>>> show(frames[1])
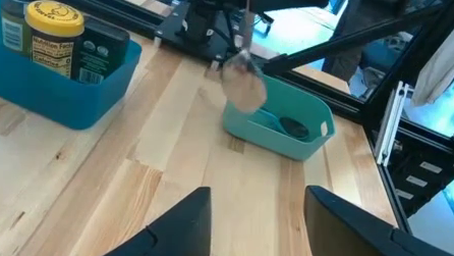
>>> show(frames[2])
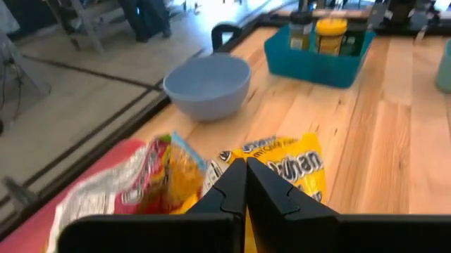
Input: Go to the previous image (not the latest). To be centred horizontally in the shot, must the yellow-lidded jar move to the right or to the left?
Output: right
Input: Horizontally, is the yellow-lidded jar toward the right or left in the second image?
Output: right
